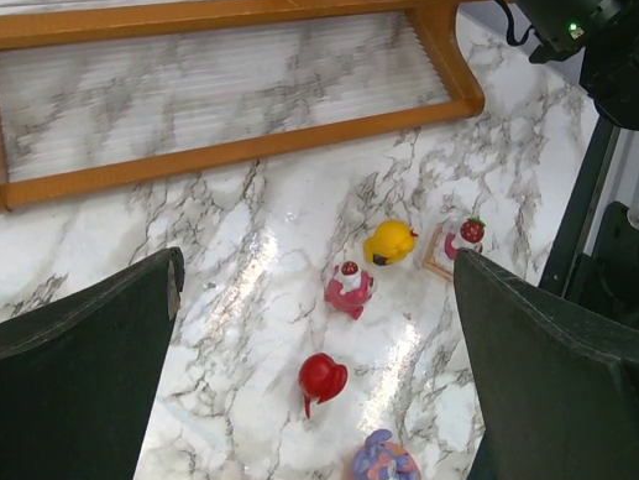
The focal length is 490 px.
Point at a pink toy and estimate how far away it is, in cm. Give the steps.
Location: (351, 286)
Edge pixels: (332, 278), (370, 299)
Size in the image = √((370 − 332)² + (299 − 278)²) = 43 px
Actual size ≈ 3.7 cm
Distance from the camera = focal length × actual size / size in the image = 490 × 3.7 / 43 = 42.2 cm
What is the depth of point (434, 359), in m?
0.448
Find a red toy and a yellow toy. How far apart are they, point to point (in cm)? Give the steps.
Red toy: pixel (321, 377), depth ≈ 37.0 cm
Yellow toy: pixel (392, 241), depth ≈ 43.1 cm
Gap across the image ≈ 11.6 cm
Depth gap = 43.1 − 37.0 = 6.1 cm
Distance = √(gap across the image² + depth gap²) = √(11.6² + 6.1²) = 13.1 cm
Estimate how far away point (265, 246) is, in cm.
45.3
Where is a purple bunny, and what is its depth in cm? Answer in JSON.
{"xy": [385, 465], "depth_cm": 35.0}
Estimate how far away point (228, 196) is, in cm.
46.5
